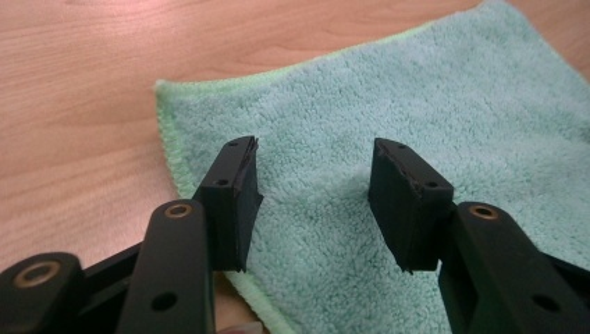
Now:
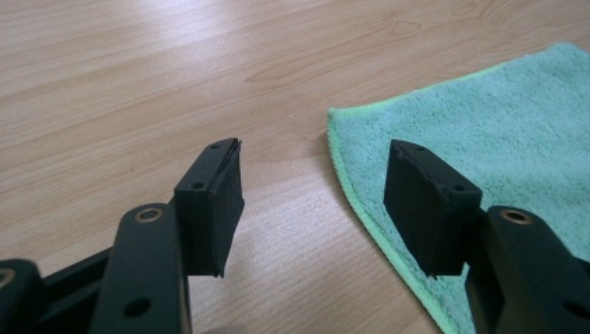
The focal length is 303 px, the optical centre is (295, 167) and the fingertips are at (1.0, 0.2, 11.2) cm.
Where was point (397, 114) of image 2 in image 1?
[287, 92]
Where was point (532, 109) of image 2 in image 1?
[465, 81]
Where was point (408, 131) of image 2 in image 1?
[303, 117]
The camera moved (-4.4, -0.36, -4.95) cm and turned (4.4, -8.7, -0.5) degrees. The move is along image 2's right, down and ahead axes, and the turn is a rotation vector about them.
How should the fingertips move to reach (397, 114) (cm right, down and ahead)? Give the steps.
Match in image 1: (287, 92)
Lens distortion: small
With the camera's turn undone = (287, 92) rotated by (-4.4, 8.7, 0.5) degrees = (334, 116)
Shift in x = 334 - 397 = -63 px
Pixels from centre = 334 - 295 = 39 px
Depth = (focal length · move right - pixels from centre · move ahead) / shift = (303 · (-4.4) - 39 · (-4.95)) / (-63) = (-1333.2 - (-193.05)) / (-63) = -1140.15 / (-63) = 18.1 cm
Right of the camera = (x - centre x) · depth / focal length = (397 - 295) · 18.1 / 303 = 6.1 cm
Down from the camera = (y - centre y) · depth / focal length = (114 - 167) · 18.1 / 303 = -3.2 cm
From the fingertips = (right, down, depth) - fingertips = (6.1, -3.2, 18.1) - (1.0, 0.2, 11.2) = (5.1, -3.4, 6.9) cm
Is that point where the fingertips would close? no
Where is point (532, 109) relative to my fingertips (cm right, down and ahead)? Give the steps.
Match in image 1: (465, 81)
Lens distortion: small
With the camera's turn undone = (465, 81) rotated by (-4.4, 8.7, 0.5) degrees = (528, 100)
Shift in y = 100 - 109 = -9 px, too small to triangulate
Depth ≈ 21.3 cm
Right of the camera ≈ 16.9 cm
Down from the camera ≈ -4.1 cm
From the fingertips = (right, down, depth) - fingertips = (16.9, -4.1, 21.3) - (1.0, 0.2, 11.2) = (15.9, -4.3, 10.1) cm
Is that point where the fingertips would close? no
